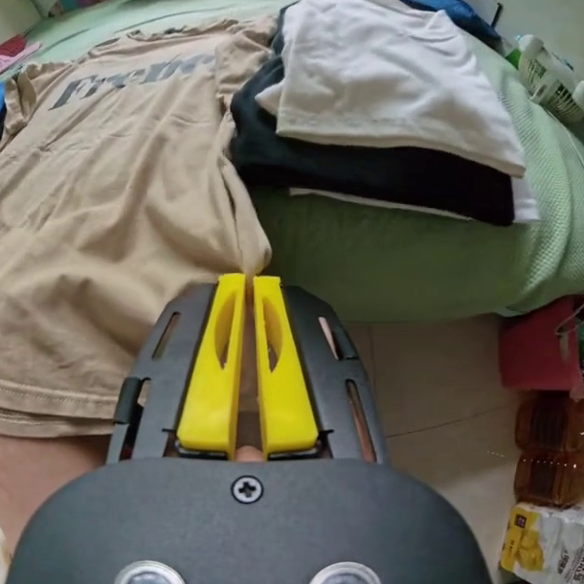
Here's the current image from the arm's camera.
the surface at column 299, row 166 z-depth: 21.2 centimetres
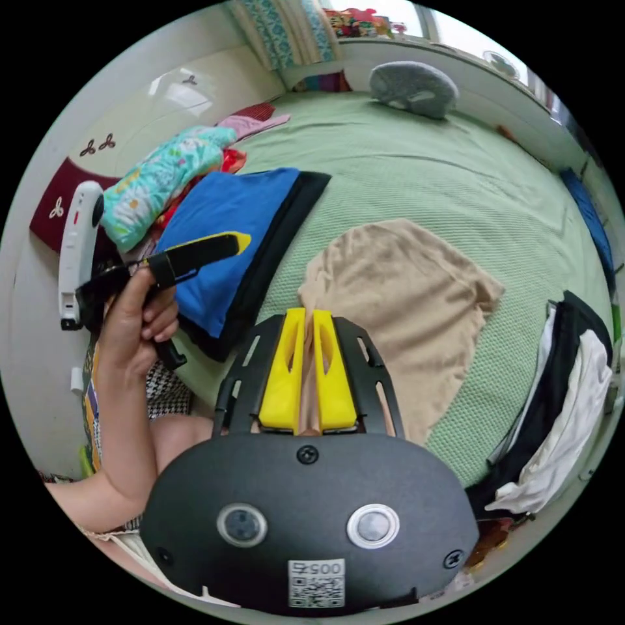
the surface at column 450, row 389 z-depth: 21.1 centimetres
